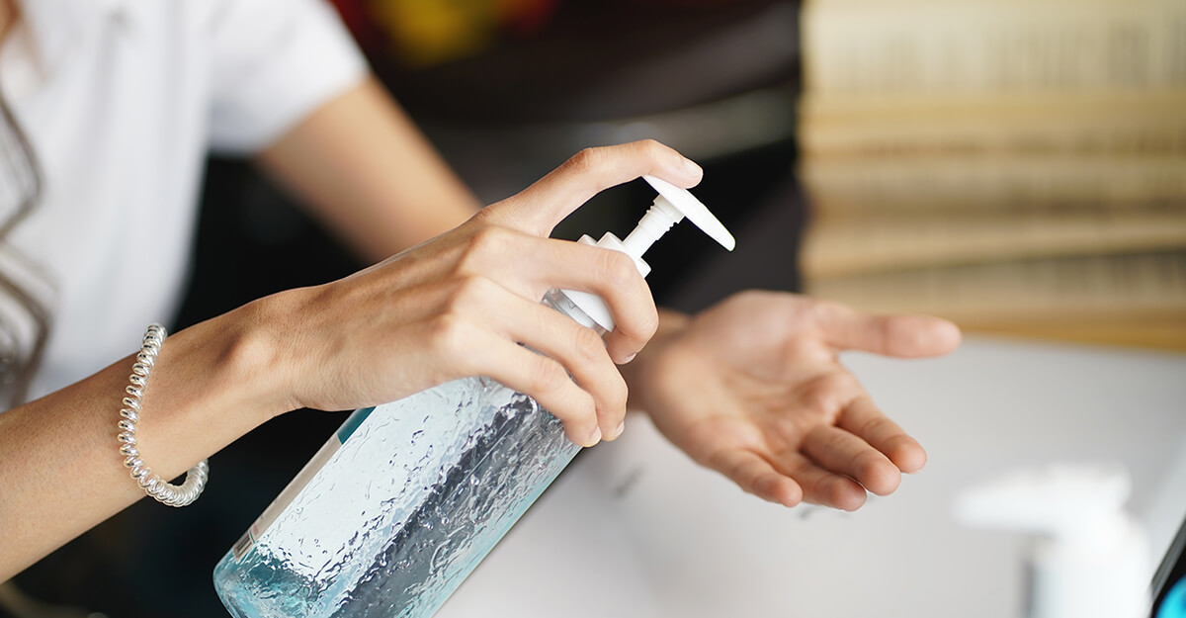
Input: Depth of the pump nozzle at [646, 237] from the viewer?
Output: Close to 45.0 centimetres.
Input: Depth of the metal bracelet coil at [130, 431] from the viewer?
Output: Close to 45.1 centimetres.
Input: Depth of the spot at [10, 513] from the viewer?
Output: Close to 47.6 centimetres.
